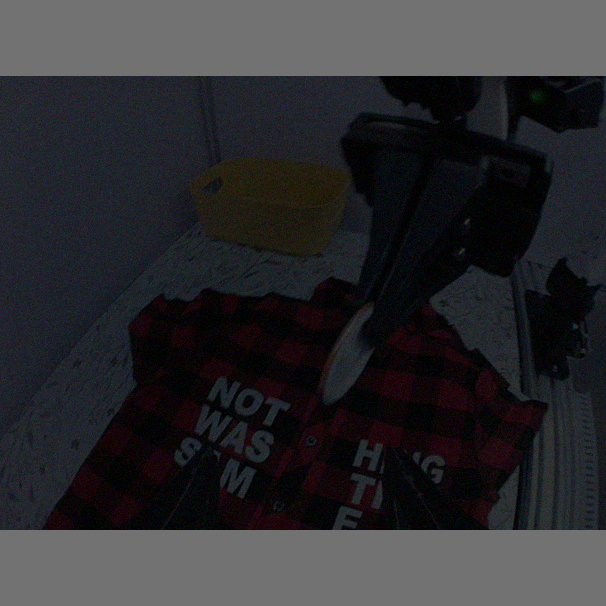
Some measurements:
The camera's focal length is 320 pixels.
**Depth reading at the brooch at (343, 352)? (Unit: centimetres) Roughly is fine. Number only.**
11

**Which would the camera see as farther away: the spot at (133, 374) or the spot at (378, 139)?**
spot at (133, 374)

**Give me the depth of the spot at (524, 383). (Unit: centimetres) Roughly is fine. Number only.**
40

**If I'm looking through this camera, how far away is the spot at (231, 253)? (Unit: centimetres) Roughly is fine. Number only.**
63

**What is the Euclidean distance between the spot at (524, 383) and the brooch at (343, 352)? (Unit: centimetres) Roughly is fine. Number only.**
45

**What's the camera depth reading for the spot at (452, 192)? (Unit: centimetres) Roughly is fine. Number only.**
10

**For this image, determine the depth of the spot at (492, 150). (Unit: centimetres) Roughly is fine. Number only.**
11

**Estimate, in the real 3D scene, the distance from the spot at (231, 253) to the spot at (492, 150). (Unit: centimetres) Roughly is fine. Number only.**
56

